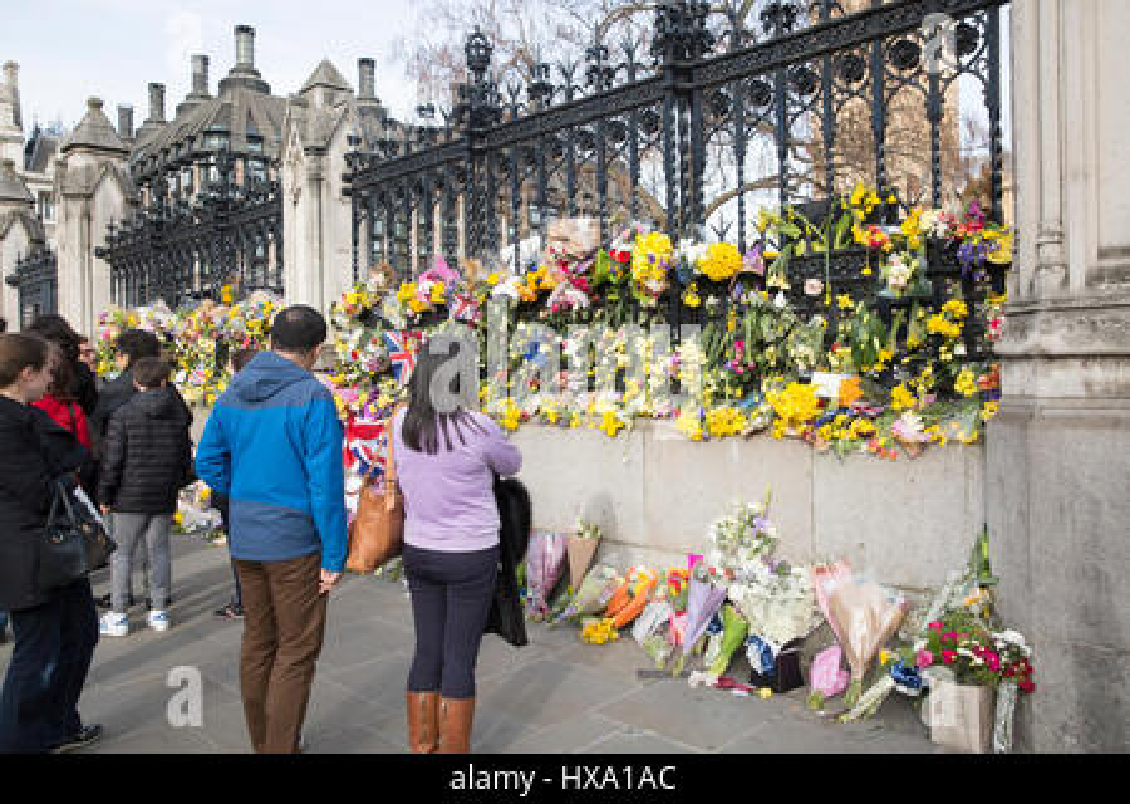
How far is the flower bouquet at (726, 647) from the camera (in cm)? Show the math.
Opposite edges: (732, 603), (713, 682)
True size ~ 42.0 cm
Apparent size = sqrt((732 - 713)**2 + (682 - 603)**2) = 81 px
Focal length ~ 850 px
Distance from the camera = focal length * true size / apparent size = 850 * 42.0 / 81 = 440.7 cm
